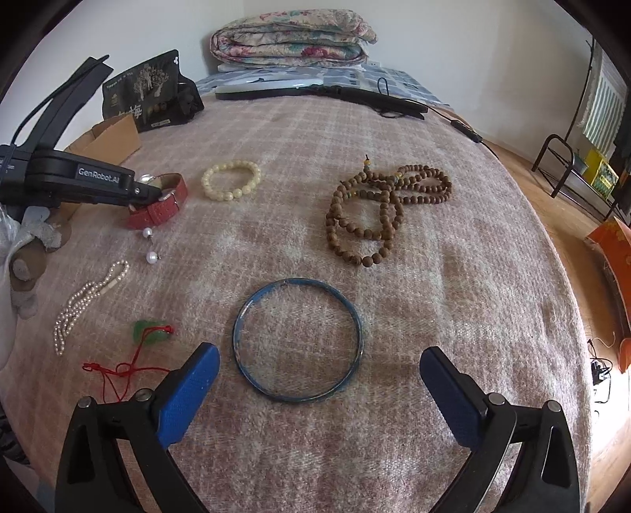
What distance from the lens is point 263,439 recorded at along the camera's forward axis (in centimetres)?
9.2

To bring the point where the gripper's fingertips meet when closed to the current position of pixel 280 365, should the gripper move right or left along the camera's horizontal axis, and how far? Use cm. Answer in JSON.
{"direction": "left", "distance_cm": 2.0}

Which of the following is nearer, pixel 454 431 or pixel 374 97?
pixel 454 431

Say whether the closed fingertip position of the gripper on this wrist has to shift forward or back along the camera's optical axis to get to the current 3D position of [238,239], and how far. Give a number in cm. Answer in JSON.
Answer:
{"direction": "forward", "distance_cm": 2.9}

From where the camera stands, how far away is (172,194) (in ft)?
0.529

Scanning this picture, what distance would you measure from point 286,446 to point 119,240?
20.2cm

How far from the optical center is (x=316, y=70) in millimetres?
700

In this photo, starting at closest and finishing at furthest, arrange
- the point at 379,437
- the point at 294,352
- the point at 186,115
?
the point at 379,437 → the point at 294,352 → the point at 186,115

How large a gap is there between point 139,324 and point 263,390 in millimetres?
90

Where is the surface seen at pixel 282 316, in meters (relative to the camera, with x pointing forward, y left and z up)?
(0.128, 0.019, -0.023)

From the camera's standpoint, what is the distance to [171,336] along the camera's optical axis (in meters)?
0.117

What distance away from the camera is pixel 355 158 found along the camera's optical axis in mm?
224

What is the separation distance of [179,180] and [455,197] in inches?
10.00

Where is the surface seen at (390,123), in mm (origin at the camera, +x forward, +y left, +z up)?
(304, -110, 228)

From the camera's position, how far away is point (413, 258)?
0.154 meters

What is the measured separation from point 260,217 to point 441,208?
0.496 ft

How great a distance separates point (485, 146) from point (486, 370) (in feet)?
1.325

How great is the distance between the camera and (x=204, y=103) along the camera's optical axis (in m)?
0.376

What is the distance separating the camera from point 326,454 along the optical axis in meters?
0.089

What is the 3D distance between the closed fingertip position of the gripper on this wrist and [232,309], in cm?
5.1

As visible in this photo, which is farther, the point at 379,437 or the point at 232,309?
the point at 232,309

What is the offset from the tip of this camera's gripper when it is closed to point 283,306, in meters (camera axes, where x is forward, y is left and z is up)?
(0.003, 0.020, 0.019)

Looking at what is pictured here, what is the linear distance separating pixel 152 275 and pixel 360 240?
146mm

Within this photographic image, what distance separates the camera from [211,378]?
0.315 ft

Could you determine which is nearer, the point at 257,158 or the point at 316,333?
the point at 316,333

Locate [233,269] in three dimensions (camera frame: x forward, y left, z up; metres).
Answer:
(0.144, 0.052, 0.003)

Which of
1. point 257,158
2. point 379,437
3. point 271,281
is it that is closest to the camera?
point 379,437
